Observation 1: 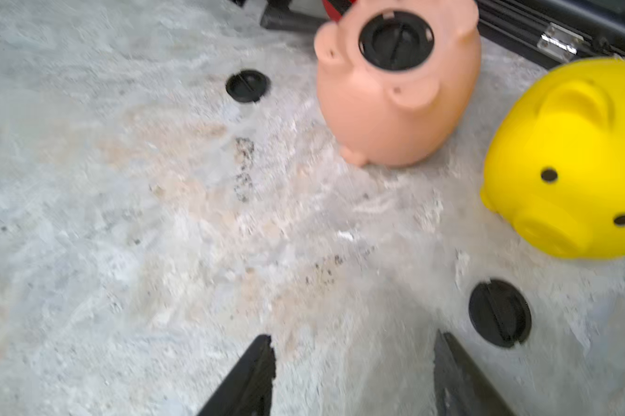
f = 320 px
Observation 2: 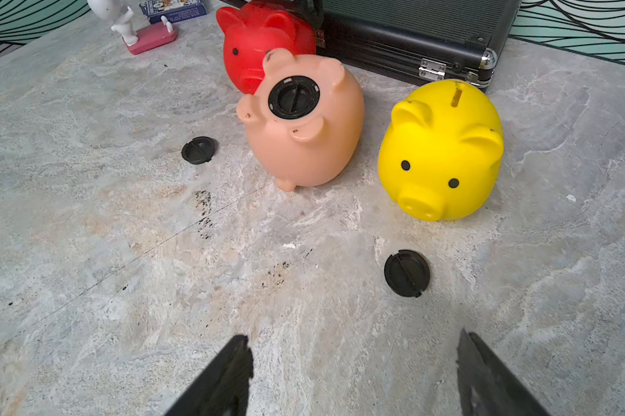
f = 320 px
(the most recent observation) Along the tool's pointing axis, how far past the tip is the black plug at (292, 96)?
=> 20.3 cm
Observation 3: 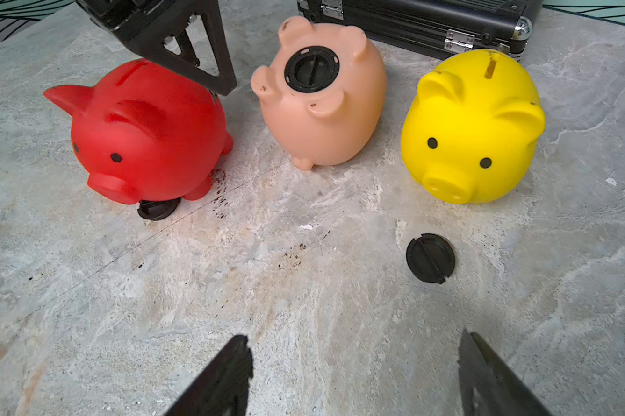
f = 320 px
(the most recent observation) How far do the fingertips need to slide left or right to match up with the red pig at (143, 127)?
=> left: 15.1 cm
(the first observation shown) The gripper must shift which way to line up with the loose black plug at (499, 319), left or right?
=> right
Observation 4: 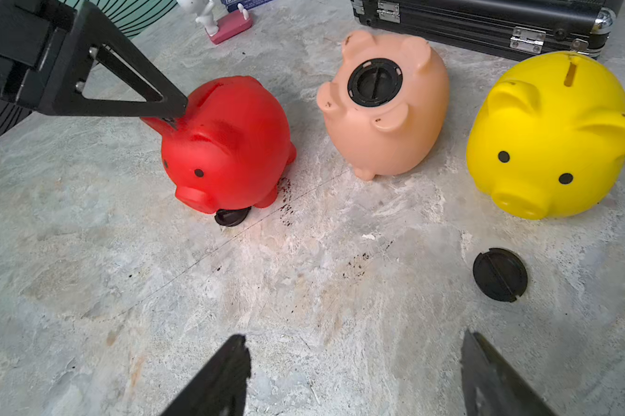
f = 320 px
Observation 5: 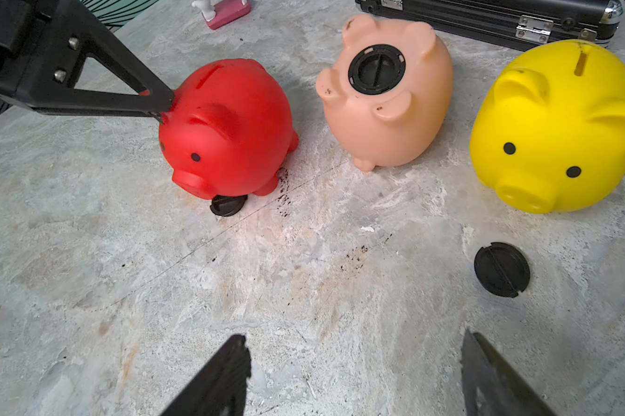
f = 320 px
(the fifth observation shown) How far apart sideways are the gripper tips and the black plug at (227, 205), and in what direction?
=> left: 11.8 cm
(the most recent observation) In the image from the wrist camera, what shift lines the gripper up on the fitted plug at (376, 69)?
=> right: 2.1 cm; up: 4.5 cm
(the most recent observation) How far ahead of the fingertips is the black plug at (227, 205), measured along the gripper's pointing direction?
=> 19.7 cm
